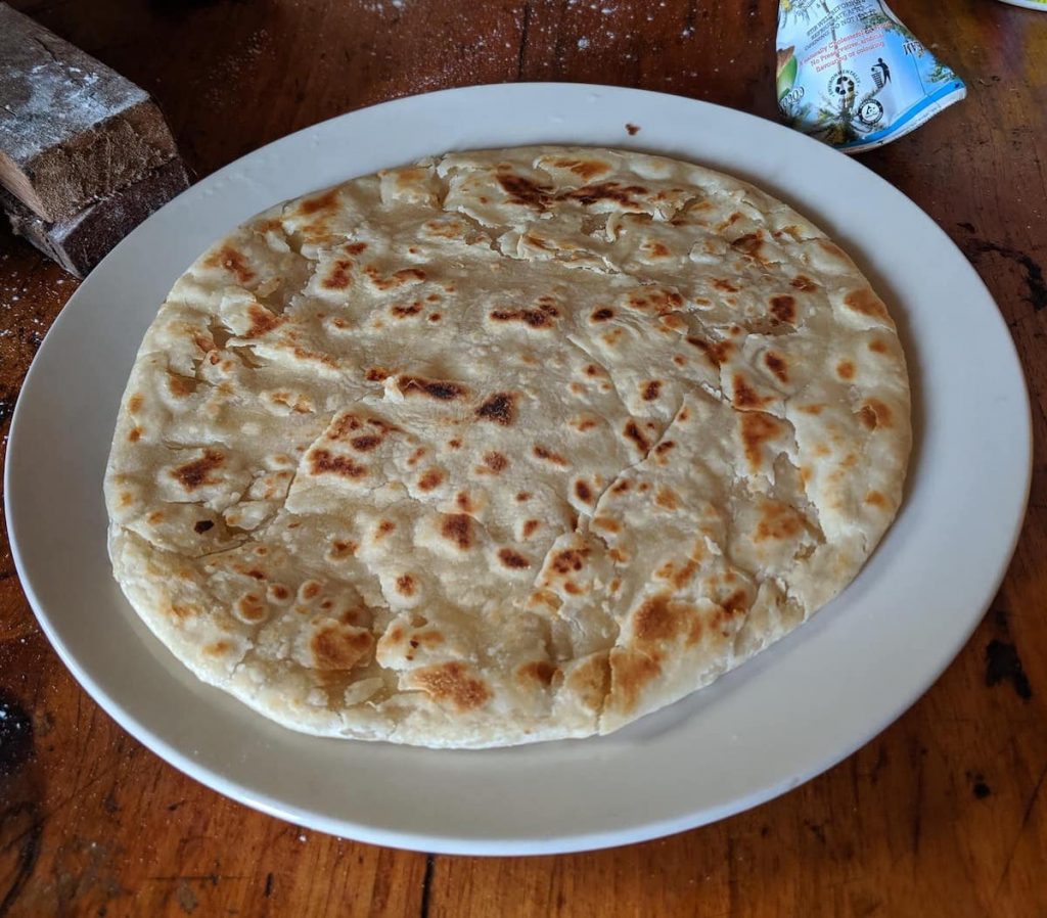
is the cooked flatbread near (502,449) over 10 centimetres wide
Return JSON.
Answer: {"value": true}
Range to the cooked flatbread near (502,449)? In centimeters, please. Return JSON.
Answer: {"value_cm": 41.0}
